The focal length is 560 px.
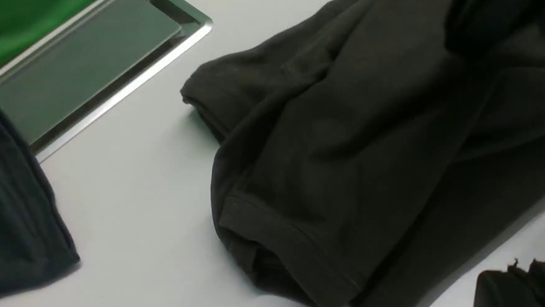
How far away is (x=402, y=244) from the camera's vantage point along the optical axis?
335mm

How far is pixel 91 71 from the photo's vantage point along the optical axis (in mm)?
498

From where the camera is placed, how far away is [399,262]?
0.331 meters

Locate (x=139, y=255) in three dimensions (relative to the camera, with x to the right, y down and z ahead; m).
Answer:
(-0.090, 0.069, 0.385)

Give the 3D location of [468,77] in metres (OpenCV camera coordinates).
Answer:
(0.119, -0.046, 0.337)

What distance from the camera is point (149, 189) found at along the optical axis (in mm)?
415

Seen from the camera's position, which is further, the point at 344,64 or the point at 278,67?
the point at 278,67

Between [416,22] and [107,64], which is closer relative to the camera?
[416,22]

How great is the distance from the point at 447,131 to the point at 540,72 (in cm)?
7.2

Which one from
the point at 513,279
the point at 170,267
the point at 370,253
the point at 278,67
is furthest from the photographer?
the point at 278,67

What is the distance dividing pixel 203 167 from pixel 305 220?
109 mm

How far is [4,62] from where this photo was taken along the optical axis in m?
0.531

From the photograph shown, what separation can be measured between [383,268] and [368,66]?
127mm

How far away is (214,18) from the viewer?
19.78 inches

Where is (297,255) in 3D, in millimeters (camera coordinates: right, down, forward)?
(14, 58, 315)

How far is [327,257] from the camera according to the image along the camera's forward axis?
0.321 metres

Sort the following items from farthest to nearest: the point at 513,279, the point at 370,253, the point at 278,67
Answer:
the point at 278,67 > the point at 370,253 > the point at 513,279

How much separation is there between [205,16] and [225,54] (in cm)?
6.7

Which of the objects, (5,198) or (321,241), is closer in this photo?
(321,241)

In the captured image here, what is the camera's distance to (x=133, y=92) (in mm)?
474

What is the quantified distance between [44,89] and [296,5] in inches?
8.95

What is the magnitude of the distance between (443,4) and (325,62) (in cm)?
8.7

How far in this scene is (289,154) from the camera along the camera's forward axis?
350mm
